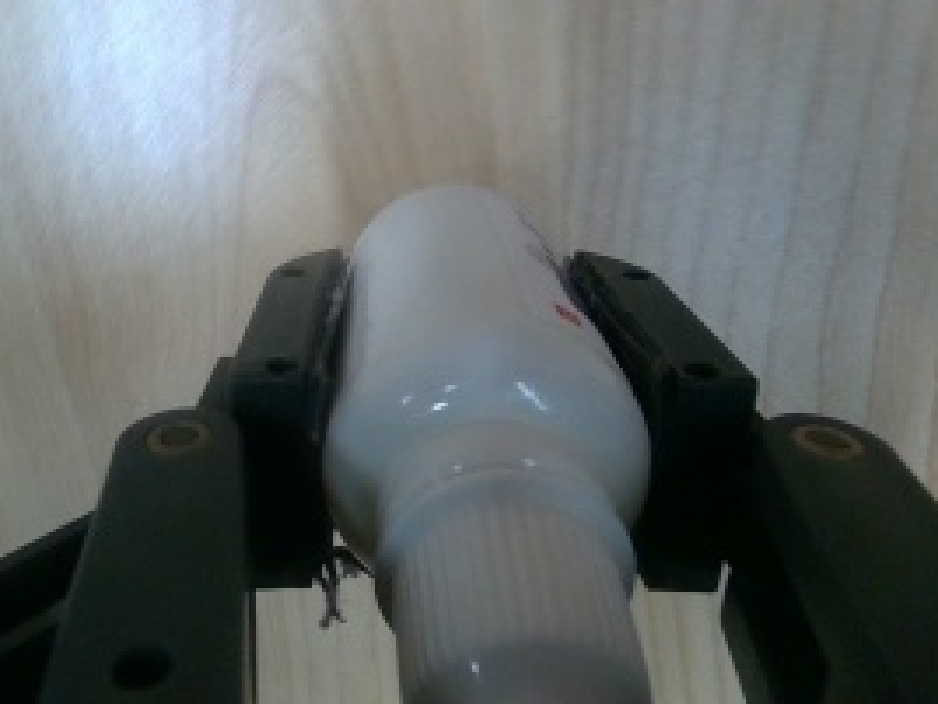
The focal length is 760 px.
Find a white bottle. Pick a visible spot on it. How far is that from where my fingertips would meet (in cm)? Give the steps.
Where the fingertips would meet: pixel (440, 327), depth ≈ 11.2 cm
White bottle: pixel (488, 446), depth ≈ 6.6 cm
Forward = object depth − fingertip depth = 6.6 − 11.2 = -4.6 cm
Right of the fingertips ≈ 0.0 cm
Down from the fingertips ≈ 0.8 cm
Distance = √(forward² + right² + down²) = √((-4.6)² + 0.0² + 0.8²) = 4.7 cm
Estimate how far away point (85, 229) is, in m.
0.127
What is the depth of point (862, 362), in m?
0.138
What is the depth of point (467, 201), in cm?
11.3
